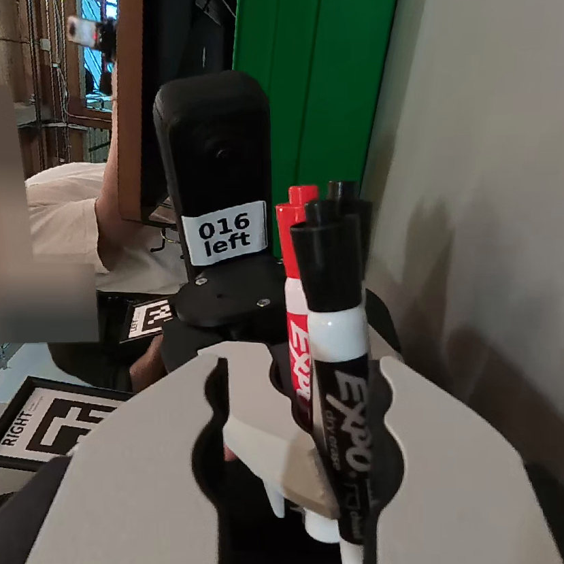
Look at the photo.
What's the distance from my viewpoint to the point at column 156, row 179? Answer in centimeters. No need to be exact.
I'd estimate 87 cm.
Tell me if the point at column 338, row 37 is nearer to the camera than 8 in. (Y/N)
N
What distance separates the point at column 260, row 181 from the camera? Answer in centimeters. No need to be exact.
The camera is 26 cm from the point at column 260, row 181.
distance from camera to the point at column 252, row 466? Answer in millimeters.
173 mm, roughly.
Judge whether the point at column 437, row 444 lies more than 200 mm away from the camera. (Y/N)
N
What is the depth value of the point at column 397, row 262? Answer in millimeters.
The camera is 294 mm from the point at column 397, row 262.
